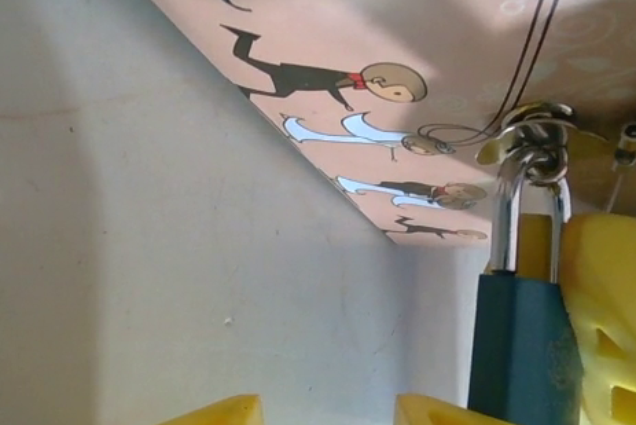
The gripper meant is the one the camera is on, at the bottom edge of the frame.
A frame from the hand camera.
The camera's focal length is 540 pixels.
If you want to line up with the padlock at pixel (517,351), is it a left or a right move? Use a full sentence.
To line up with the padlock at pixel (517,351), the gripper must shift right.
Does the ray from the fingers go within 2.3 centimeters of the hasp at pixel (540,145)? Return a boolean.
False
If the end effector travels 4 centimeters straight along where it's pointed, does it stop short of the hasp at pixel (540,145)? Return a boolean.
False
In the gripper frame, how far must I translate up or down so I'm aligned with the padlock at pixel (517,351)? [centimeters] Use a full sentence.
The tool-frame vertical offset from the gripper line to the padlock at pixel (517,351) comes out to 2 centimeters up.
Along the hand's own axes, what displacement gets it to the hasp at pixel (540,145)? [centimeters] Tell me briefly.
Move 4 centimeters right, 4 centimeters up and 2 centimeters forward.
